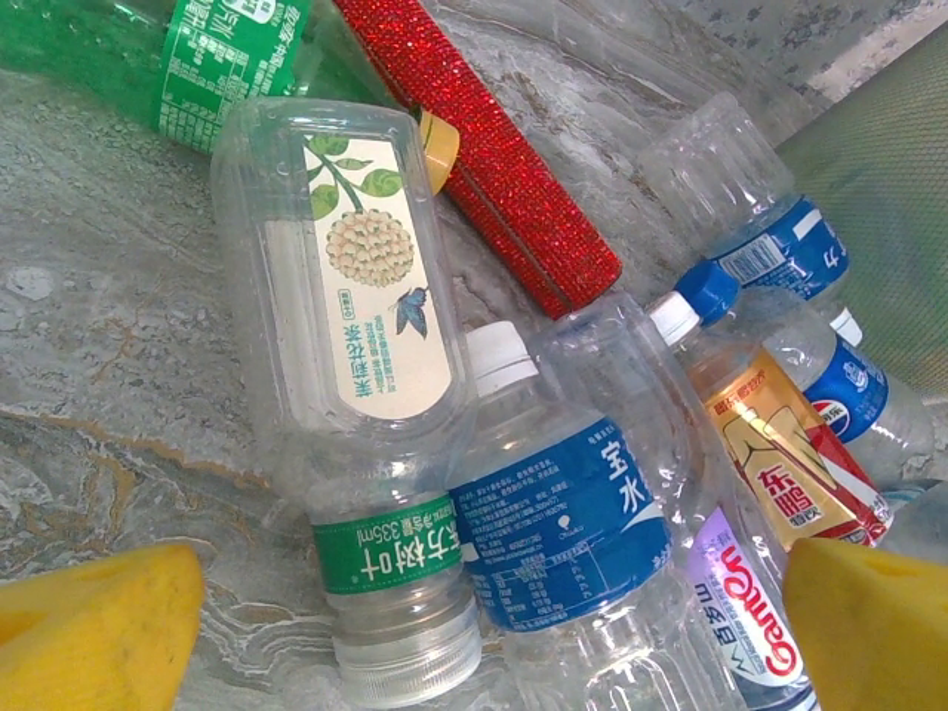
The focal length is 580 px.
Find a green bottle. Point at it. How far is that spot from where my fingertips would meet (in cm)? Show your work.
Where the fingertips would meet: pixel (489, 575), depth: about 9.3 cm
Green bottle: pixel (178, 59), depth: about 15.7 cm
Ahead = object depth - fingertip depth = 15.7 - 9.3 = 6.4 cm
Right of the fingertips: about -8.4 cm
Down from the fingertips: about -11.6 cm
Total distance = sqrt(ahead^2 + right^2 + down^2) = sqrt(6.4^2 + (-8.4)^2 + (-11.6)^2) = 15.7 cm
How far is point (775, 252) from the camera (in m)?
0.304
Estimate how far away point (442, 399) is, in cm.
15.5
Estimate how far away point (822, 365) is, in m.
0.282
